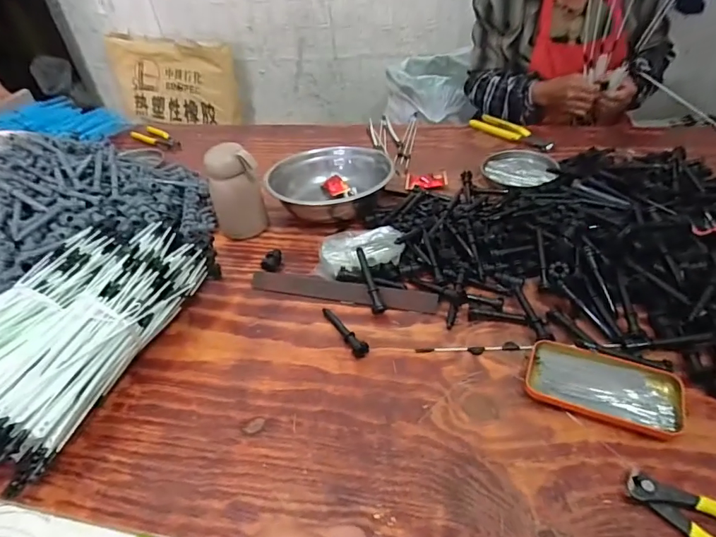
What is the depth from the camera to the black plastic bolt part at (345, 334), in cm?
55.8
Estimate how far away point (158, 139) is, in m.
1.073
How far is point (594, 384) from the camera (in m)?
0.452
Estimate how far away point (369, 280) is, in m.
0.586
